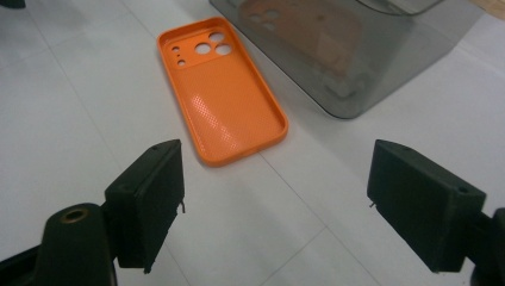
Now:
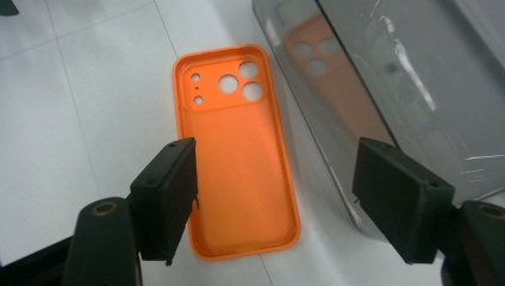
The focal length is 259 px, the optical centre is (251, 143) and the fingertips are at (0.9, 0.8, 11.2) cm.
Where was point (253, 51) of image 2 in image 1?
[217, 23]
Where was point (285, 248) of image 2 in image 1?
[278, 142]
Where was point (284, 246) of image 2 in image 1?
[277, 141]
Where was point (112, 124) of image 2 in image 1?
[110, 93]
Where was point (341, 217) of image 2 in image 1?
[317, 113]
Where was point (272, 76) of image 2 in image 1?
[237, 36]
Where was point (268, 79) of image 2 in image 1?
[234, 38]
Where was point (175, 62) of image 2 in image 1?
[158, 38]
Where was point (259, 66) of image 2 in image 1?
[224, 33]
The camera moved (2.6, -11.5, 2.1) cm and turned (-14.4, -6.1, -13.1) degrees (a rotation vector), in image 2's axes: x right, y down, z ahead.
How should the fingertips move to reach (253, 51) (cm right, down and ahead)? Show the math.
Match in image 1: (217, 23)
Lens distortion: small
Without the rotation = (217, 23) rotated by (14.4, 6.1, 13.1) degrees = (282, -70)
Shift in y = -70 − 51 = -121 px
Pixels from centre = -70 − 143 = -213 px
Depth = (focal length × move down − pixels from centre × move ahead) ÷ shift = (259 × (-11.5) − (-213) × 2.1) ÷ (-121) = (-2978.5 − (-447.3)) ÷ (-121) = -2531.2 ÷ (-121) = 20.9 cm
Right of the camera = (x − centre x) × depth ÷ focal length = (253 − 251) × 20.9 ÷ 259 = 0.2 cm
Down from the camera = (y − centre y) × depth ÷ focal length = (51 − 143) × 20.9 ÷ 259 = -7.4 cm
Offset = (right, down, depth) − fingertips = (0.2, -7.4, 20.9) − (0.9, 0.8, 11.2) = (-0.7, -8.2, 9.7) cm
Would the fingertips close on that exact spot? no
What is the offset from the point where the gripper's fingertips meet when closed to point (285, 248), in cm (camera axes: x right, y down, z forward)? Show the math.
Match in image 1: (278, 142)
Lens distortion: small
Without the rotation = (278, 142) rotated by (14.4, 6.1, 13.1) degrees = (315, 85)
Shift in y = 85 − 248 = -163 px
Pixels from centre = 85 − 143 = -58 px
Depth = (focal length × move down − pixels from centre × move ahead) ÷ shift = (259 × (-11.5) − (-58) × 2.1) ÷ (-163) = (-2978.5 − (-121.8)) ÷ (-163) = -2856.7 ÷ (-163) = 17.5 cm
Right of the camera = (x − centre x) × depth ÷ focal length = (285 − 251) × 17.5 ÷ 259 = 2.3 cm
Down from the camera = (y − centre y) × depth ÷ focal length = (248 − 143) × 17.5 ÷ 259 = 7.1 cm
Offset = (right, down, depth) − fingertips = (2.3, 7.1, 17.5) − (0.9, 0.8, 11.2) = (1.4, 6.3, 6.3) cm
Would the fingertips close on that exact spot? no
